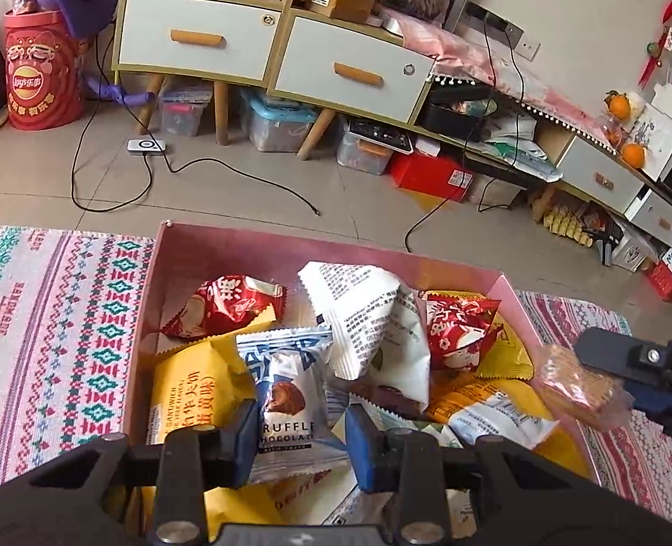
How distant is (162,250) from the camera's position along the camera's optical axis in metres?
0.221

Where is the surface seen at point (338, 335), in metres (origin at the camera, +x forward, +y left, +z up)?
(0.177, -0.001, -0.027)

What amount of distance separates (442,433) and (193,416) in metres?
0.108

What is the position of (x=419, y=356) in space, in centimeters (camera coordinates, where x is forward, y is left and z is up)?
(18.5, -3.8, -3.7)

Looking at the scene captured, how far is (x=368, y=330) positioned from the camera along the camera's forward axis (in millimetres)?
173

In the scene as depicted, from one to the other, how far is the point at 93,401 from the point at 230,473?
133 mm

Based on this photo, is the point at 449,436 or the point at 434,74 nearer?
the point at 449,436

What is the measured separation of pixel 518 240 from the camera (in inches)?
49.96

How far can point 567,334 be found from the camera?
0.376 m

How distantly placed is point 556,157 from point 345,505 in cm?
137.7

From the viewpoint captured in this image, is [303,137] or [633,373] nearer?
[633,373]

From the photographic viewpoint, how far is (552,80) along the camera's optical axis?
1.265m

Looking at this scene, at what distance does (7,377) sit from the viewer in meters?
0.165

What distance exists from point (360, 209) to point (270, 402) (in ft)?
3.050

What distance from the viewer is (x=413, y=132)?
114.8cm

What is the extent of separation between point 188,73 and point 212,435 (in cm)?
100.2

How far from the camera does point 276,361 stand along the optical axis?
15.6 cm

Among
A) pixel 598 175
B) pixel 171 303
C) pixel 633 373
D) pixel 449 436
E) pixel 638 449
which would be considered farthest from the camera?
pixel 598 175

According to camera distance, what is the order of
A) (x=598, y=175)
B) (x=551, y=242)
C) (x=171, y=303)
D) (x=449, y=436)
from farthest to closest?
(x=551, y=242) → (x=598, y=175) → (x=171, y=303) → (x=449, y=436)

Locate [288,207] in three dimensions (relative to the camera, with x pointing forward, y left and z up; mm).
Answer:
(955, 108, 151)

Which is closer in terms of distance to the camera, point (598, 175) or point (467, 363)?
point (467, 363)

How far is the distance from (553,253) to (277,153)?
980 millimetres

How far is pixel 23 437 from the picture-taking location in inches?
5.83
